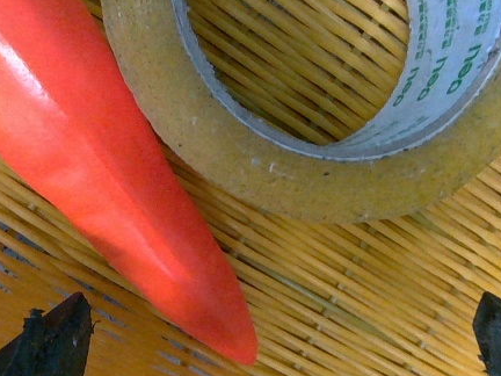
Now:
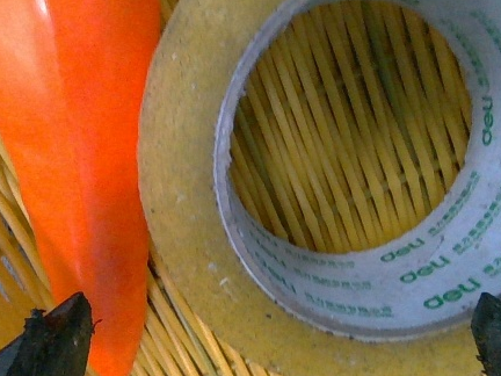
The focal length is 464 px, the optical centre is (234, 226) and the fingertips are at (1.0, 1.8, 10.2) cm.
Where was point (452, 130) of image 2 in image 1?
out of view
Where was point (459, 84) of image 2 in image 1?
out of view
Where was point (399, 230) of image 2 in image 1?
[393, 78]
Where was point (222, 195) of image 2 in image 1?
[224, 98]
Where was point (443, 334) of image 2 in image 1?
[478, 98]
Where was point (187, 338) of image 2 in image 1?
[286, 288]
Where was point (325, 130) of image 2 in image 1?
[278, 41]
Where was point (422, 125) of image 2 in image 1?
out of view
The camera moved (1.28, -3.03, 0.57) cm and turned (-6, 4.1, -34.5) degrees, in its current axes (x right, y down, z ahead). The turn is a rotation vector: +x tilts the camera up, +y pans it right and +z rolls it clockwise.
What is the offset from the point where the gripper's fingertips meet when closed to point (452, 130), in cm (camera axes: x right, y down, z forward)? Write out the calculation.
Same point in image 1: out of view, so can't triangulate
Depth ~ 14.0 cm
Right of the camera = (x - centre x) * depth / focal length = (452 - 234) * 14.0 / 464 = 6.6 cm
Down from the camera = (y - centre y) * depth / focal length = (130 - 226) * 14.0 / 464 = -2.9 cm
From the fingertips = (right, down, depth) - fingertips = (6.6, -2.9, 14.0) - (1.0, 1.8, 10.2) = (5.6, -4.7, 3.8) cm
Would closing now pinch that exact spot? no
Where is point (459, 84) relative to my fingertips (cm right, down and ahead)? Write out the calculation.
Same point in image 1: out of view, so can't triangulate
Depth ~ 13.6 cm
Right of the camera = (x - centre x) * depth / focal length = (459 - 234) * 13.6 / 464 = 6.6 cm
Down from the camera = (y - centre y) * depth / focal length = (84 - 226) * 13.6 / 464 = -4.2 cm
From the fingertips = (right, down, depth) - fingertips = (6.6, -4.2, 13.6) - (1.0, 1.8, 10.2) = (5.6, -6.0, 3.4) cm
Would closing now pinch that exact spot? no
